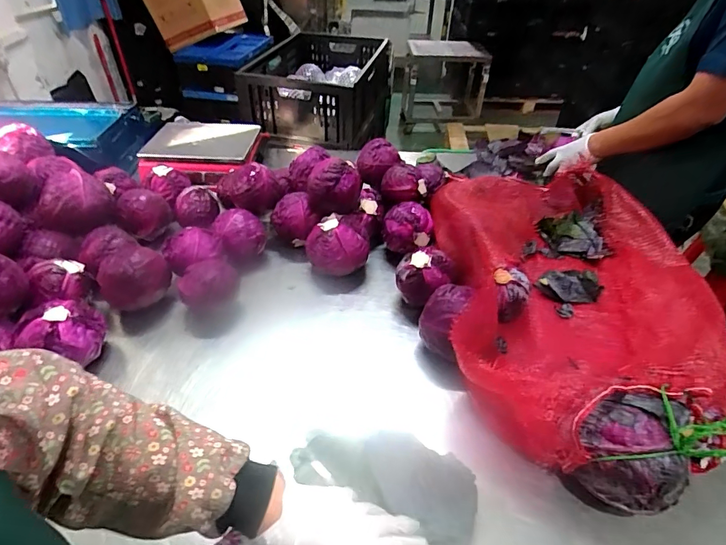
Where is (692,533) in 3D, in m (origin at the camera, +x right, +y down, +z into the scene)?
(0.452, 0.359, 0.586)

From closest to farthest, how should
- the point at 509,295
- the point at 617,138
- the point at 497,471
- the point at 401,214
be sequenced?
1. the point at 497,471
2. the point at 509,295
3. the point at 401,214
4. the point at 617,138

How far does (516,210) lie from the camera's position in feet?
3.20

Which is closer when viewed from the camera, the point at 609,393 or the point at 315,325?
the point at 609,393

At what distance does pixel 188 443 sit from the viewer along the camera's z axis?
0.38 meters

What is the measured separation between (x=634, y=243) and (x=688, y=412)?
0.57 m

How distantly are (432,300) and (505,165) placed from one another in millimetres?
763

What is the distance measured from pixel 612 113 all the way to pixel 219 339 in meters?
1.22

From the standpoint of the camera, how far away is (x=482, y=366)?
24.14 inches

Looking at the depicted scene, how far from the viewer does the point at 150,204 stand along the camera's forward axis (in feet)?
3.35

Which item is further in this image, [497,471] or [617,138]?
[617,138]

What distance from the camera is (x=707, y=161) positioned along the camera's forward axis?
1.04m

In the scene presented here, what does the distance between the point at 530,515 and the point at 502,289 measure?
0.37 meters

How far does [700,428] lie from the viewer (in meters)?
0.51

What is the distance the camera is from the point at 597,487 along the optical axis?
55.8cm

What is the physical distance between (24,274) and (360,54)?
168.8cm

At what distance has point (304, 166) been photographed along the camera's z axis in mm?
1005

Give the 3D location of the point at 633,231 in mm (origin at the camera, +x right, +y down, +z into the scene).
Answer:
(638, -95, 1019)

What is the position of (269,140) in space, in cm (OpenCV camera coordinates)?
(-31.9, -44.9, 146.5)

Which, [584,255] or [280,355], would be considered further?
[584,255]

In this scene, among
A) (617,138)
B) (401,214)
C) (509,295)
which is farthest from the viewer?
(617,138)

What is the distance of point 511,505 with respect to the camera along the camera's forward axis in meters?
0.60

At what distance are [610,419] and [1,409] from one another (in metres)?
0.64
